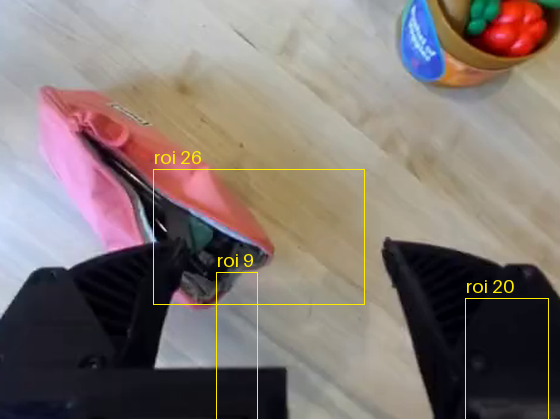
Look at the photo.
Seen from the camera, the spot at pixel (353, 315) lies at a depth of 44.4 cm.
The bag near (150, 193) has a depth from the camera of 35.3 cm.
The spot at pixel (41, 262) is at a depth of 39.4 cm.
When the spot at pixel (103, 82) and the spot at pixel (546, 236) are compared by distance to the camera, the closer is the spot at pixel (103, 82).
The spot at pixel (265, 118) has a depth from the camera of 45.2 cm.
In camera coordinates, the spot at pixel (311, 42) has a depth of 47.3 cm.
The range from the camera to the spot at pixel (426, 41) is 42.9 cm.
